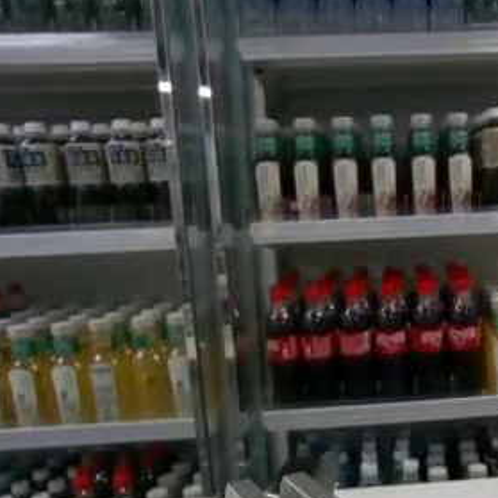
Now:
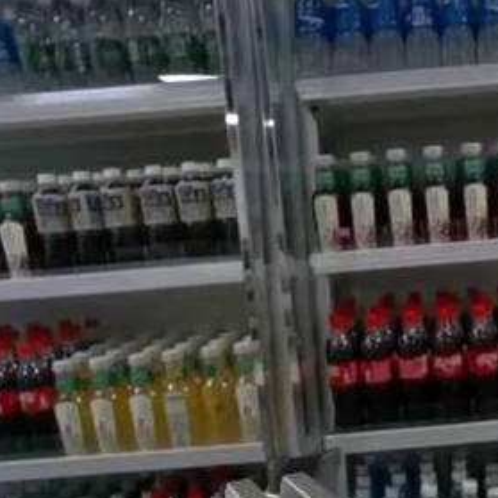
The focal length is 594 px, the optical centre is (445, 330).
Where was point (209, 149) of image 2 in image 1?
[142, 106]
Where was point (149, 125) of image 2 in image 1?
[77, 79]
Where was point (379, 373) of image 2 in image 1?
[319, 349]
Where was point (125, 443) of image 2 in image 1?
[47, 417]
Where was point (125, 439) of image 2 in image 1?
[47, 413]
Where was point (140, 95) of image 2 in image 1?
[64, 44]
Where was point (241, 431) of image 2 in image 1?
[174, 406]
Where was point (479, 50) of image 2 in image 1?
[431, 18]
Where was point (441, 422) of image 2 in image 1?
[383, 400]
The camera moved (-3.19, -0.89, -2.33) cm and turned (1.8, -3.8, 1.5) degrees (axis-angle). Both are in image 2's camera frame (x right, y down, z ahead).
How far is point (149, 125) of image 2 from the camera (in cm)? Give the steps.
Same point in image 1: (77, 79)
Lens distortion: small
Corrected for the turn = (77, 79) rotated by (-1.8, 3.8, -1.5) degrees = (128, 118)
Disparity in x = 128 - 149 = -21 px
Pixels from centre = 128 - 445 = -317 px
Depth = (focal length * move right - pixels from centre * move ahead) / disparity = (594 * (-3.19) - (-317) * (-2.33)) / (-21) = (-1894.86 - 738.61) / (-21) = -2633.47 / (-21) = 125.4 cm
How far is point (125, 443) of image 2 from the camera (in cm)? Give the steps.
Same point in image 1: (47, 417)
Lens distortion: small
Corrected for the turn = (47, 417) rotated by (-1.8, 3.8, -1.5) degrees = (102, 442)
Disparity in x = 102 - 125 = -23 px
Pixels from centre = 102 - 445 = -343 px
Depth = (focal length * move right - pixels from centre * move ahead) / disparity = (594 * (-3.19) - (-343) * (-2.33)) / (-23) = (-1894.86 - 799.19) / (-23) = -2694.05 / (-23) = 117.1 cm
